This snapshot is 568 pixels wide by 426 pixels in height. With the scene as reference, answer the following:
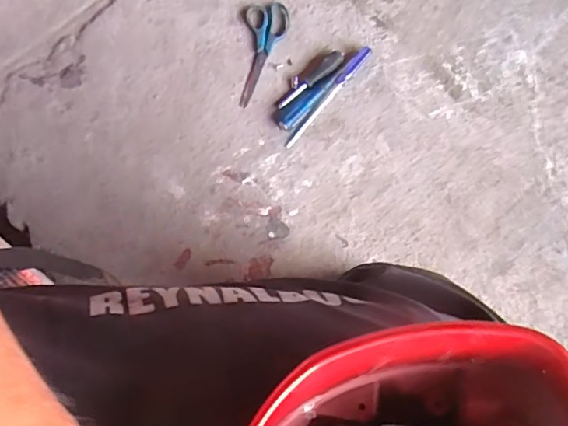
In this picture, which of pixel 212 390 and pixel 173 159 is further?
pixel 173 159

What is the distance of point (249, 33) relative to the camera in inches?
38.11

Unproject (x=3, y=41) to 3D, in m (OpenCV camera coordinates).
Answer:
(-0.531, -0.325, 0.985)

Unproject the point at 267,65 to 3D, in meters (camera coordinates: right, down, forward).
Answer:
(-0.031, -0.271, 0.956)

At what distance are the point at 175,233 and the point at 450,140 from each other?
50.8 centimetres

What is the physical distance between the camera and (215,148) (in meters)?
0.92

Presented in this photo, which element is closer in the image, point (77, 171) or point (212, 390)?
point (212, 390)

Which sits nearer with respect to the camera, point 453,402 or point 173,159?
point 453,402

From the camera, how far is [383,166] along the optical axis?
91.0cm

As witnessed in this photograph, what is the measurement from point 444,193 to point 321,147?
0.23 m

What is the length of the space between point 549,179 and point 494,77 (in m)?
0.21

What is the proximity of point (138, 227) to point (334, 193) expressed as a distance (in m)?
0.34

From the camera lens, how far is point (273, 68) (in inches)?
37.60

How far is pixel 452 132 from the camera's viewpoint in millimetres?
926

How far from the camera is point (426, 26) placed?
38.54 inches

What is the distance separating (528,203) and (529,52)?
29.4cm

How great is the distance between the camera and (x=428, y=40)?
97.0 centimetres

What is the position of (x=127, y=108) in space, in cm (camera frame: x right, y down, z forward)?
(-28.2, -18.8, 93.3)

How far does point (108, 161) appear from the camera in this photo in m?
0.92

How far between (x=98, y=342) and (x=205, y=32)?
2.595 feet

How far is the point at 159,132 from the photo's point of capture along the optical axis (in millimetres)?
928
